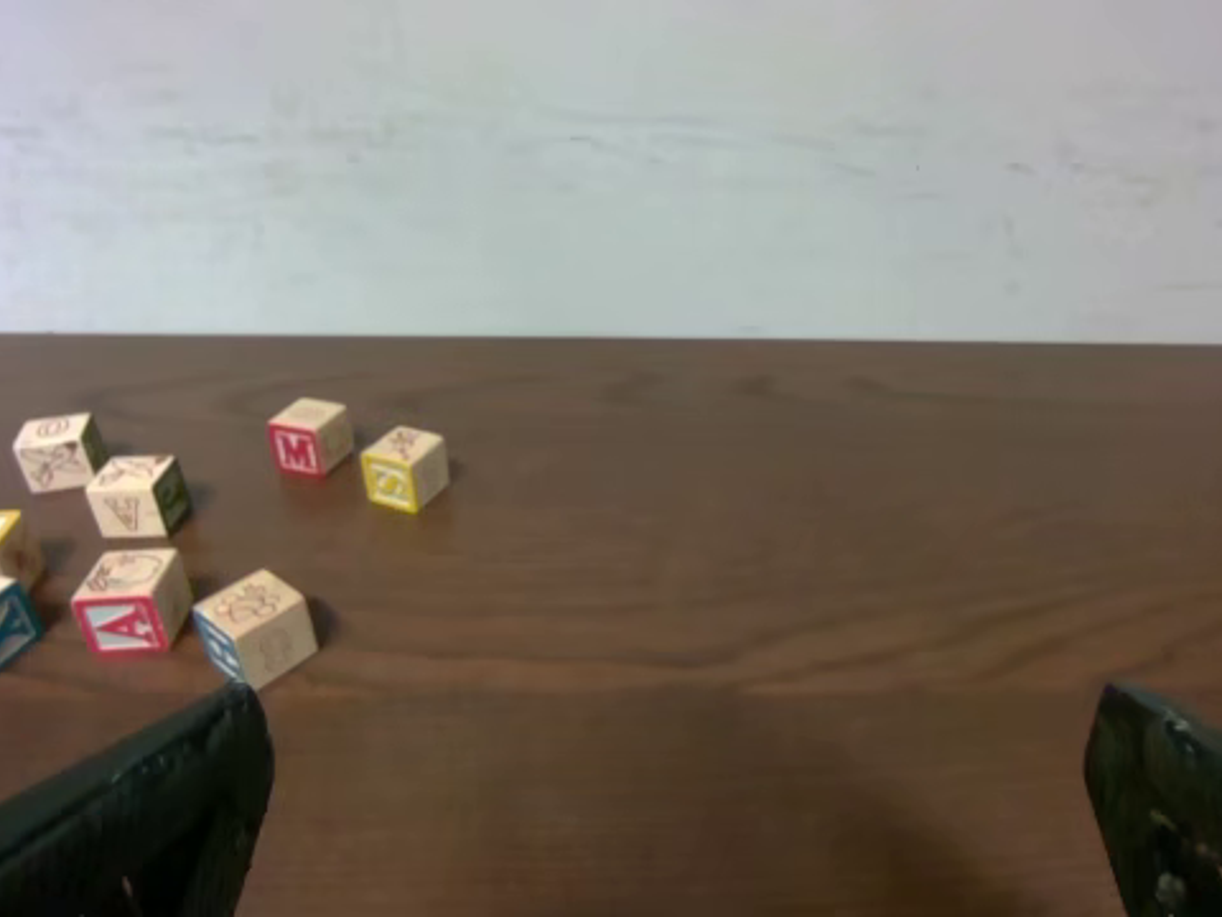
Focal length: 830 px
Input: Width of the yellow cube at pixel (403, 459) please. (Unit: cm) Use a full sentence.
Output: Edge to edge, the yellow cube at pixel (403, 459) spans 4.1 cm.
